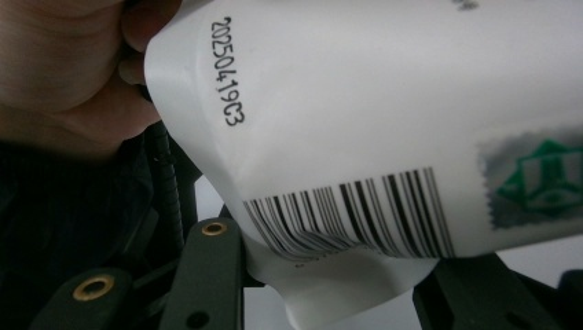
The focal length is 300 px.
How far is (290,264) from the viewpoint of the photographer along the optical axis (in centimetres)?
7.4

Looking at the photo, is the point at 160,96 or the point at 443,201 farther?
the point at 160,96

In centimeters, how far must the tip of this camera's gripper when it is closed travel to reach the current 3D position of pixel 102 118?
9.0

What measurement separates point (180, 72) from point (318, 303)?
6.5 cm

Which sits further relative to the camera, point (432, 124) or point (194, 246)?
point (194, 246)

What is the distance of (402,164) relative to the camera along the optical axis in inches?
1.92

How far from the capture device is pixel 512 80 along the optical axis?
4.2 cm

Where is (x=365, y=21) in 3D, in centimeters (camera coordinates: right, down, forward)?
(1.3, -2.4, 5.0)

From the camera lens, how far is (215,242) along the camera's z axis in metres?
0.069

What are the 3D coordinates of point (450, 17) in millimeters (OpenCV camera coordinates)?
(25, -23, 46)

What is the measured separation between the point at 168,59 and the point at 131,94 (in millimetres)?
69

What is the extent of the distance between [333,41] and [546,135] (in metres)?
0.035

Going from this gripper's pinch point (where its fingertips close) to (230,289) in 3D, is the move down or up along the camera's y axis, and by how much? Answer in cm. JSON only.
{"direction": "down", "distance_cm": 1.7}

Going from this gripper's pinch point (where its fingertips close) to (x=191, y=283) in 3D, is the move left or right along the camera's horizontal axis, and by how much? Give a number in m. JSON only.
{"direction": "left", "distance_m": 0.028}

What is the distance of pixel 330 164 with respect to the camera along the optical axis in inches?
2.08

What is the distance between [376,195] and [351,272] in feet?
0.102

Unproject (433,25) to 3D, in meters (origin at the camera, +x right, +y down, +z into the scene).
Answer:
(0.022, -0.022, 0.047)

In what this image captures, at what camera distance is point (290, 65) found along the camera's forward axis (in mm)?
55

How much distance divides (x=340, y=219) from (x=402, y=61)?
2.9 cm

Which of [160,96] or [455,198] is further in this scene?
[160,96]

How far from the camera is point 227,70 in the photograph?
0.060 meters

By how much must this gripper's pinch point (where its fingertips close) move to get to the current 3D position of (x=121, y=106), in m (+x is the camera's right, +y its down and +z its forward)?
(-0.079, -0.031, 0.011)

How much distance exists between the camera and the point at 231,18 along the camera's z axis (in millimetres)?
61

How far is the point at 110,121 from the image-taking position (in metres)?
0.123
